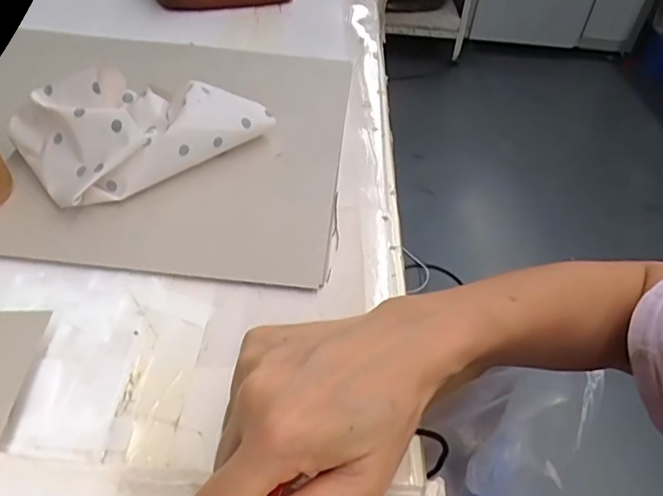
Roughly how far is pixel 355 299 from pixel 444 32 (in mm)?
2184

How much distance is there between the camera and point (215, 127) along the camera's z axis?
0.45 meters

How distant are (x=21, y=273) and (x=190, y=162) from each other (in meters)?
0.15

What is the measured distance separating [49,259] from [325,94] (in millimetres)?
317

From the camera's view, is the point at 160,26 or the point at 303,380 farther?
the point at 160,26

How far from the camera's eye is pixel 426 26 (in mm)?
2321

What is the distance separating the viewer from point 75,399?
0.996 ft

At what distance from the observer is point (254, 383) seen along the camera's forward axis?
0.730 ft

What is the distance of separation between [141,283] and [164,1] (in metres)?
0.49

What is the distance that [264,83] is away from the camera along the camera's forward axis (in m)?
0.57

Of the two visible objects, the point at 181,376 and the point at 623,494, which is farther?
the point at 623,494

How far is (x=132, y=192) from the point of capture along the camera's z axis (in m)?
0.42

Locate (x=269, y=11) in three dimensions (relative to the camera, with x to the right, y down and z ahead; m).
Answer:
(-0.084, -0.322, 0.730)

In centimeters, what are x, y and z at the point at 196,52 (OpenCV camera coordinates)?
(-15.5, -22.6, 61.8)

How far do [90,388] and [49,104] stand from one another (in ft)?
0.77

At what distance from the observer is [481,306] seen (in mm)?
290

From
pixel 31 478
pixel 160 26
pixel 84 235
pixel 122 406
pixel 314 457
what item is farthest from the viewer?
pixel 160 26

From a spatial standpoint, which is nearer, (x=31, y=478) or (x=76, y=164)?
(x=31, y=478)

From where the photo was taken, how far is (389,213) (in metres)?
0.44

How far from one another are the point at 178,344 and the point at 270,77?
34.6cm

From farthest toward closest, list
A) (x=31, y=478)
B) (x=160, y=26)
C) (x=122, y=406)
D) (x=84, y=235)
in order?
(x=160, y=26)
(x=84, y=235)
(x=122, y=406)
(x=31, y=478)

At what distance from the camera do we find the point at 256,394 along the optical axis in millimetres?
219

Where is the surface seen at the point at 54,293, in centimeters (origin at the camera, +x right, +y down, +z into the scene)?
(-18.4, 3.0, 35.6)
